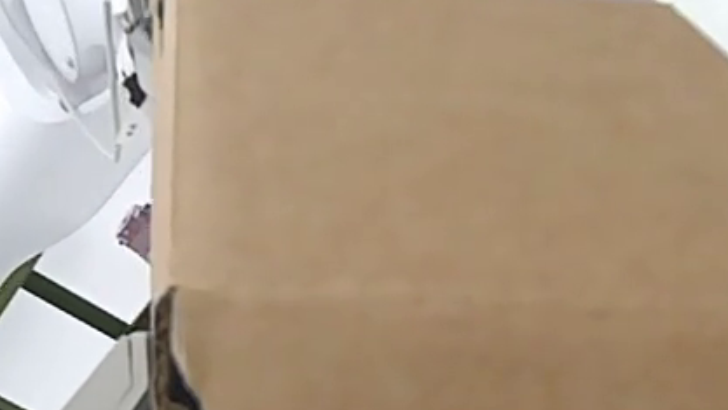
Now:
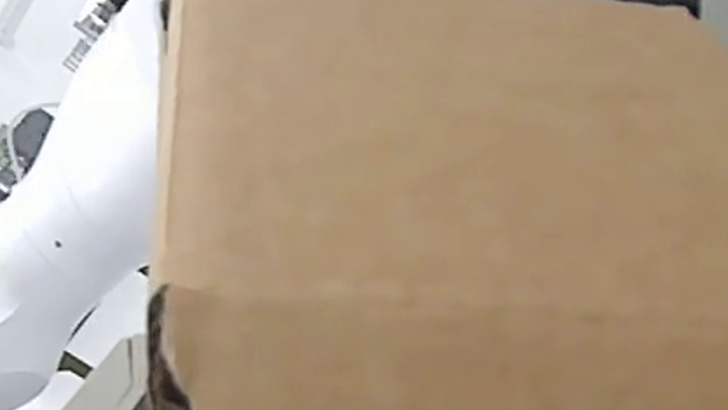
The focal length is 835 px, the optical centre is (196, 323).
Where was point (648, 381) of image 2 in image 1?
moved
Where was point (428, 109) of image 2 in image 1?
moved
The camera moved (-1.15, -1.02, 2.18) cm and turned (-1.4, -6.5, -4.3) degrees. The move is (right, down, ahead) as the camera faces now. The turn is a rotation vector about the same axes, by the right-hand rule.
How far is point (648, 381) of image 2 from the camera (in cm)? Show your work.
In image 1: it moved, so can't triangulate
Depth ≈ 7.0 cm
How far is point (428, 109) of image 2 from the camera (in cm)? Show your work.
In image 1: it moved, so can't triangulate
Depth ≈ 10.0 cm
